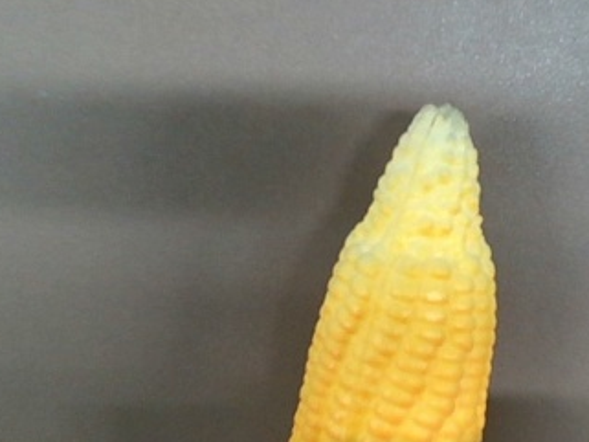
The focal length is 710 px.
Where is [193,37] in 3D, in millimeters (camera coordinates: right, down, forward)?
(-24, -44, 179)

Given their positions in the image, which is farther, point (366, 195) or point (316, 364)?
point (366, 195)

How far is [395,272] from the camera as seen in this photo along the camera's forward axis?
0.450 ft

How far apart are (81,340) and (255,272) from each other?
0.052 m

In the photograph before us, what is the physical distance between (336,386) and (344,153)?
6.1 cm

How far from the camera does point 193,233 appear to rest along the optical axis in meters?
0.188

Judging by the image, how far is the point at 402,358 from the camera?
13.6 centimetres

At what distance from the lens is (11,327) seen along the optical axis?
202mm

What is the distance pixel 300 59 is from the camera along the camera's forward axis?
6.91 inches

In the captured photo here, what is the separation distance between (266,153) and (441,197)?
2.16 inches

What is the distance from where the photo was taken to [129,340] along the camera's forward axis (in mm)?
196

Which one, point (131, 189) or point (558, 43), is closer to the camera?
point (558, 43)

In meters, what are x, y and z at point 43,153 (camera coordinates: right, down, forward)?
(-0.063, -0.017, 0.191)

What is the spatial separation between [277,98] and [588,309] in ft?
0.310

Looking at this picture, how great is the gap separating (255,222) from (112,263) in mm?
40

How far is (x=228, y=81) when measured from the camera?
18.0 centimetres

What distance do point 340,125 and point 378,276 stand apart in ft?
0.167

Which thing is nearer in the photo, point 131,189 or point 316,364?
point 316,364

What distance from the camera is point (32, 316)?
20.0 cm

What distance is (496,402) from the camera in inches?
7.11

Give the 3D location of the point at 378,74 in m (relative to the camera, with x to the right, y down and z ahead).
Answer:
(0.021, -0.035, 0.172)
